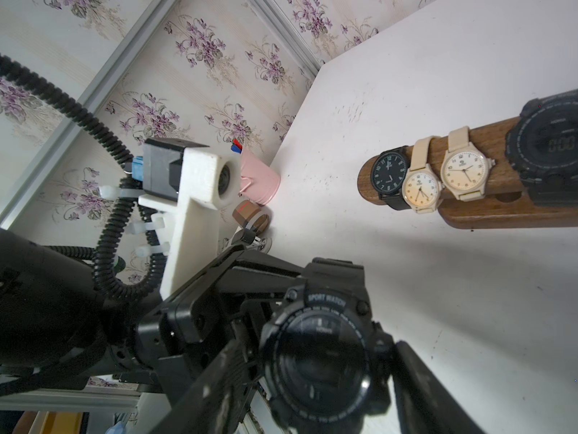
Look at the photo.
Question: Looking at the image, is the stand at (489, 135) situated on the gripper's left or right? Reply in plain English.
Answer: To center on the stand at (489, 135), the arm must translate right.

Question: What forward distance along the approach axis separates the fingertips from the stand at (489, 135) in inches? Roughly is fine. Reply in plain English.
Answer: Along the tool axis, the stand at (489, 135) sits beyond the tool tip by 5 inches.

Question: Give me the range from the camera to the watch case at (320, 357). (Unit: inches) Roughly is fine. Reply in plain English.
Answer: Relative to the camera, the watch case at (320, 357) sits at a depth of 4 inches.

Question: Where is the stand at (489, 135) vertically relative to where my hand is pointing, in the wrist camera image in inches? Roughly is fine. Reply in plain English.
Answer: In the wrist camera image, the vertical offset of the stand at (489, 135) from the gripper's pointing line is 2 inches up.

